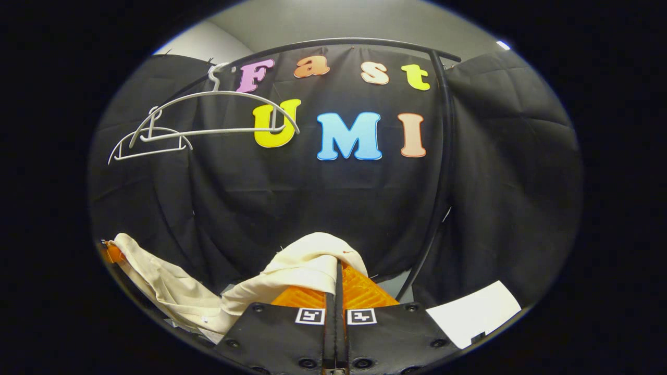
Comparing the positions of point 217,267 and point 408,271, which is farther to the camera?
point 408,271

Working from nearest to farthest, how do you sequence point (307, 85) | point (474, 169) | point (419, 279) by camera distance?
point (474, 169) < point (307, 85) < point (419, 279)

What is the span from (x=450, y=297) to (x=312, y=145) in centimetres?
136.7

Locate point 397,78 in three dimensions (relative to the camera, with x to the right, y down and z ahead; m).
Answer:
(0.386, -0.791, 0.751)

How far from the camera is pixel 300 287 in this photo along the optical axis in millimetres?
93

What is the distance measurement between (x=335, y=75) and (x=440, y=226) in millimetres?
1278

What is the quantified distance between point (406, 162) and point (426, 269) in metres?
0.899

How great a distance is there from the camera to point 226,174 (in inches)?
32.30

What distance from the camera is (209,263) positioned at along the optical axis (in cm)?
80.9

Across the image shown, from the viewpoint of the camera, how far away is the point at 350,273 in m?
0.111

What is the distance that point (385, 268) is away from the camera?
3.559 ft

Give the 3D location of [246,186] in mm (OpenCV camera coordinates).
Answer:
(-498, -35, 848)

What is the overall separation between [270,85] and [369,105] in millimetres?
636

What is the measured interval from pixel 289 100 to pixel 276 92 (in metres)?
0.117

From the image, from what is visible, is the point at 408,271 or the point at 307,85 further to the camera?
the point at 408,271

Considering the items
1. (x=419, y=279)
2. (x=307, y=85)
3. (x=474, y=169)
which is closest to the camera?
(x=474, y=169)

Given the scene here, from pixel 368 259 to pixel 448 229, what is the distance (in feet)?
1.934

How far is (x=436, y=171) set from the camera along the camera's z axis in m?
0.864

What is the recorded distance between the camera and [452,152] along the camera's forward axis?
77.2 centimetres

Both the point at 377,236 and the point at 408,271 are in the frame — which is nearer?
the point at 377,236

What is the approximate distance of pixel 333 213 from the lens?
3.117ft

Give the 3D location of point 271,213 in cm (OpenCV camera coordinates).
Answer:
(-37.3, 14.8, 91.9)

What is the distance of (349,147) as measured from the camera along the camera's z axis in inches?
34.05
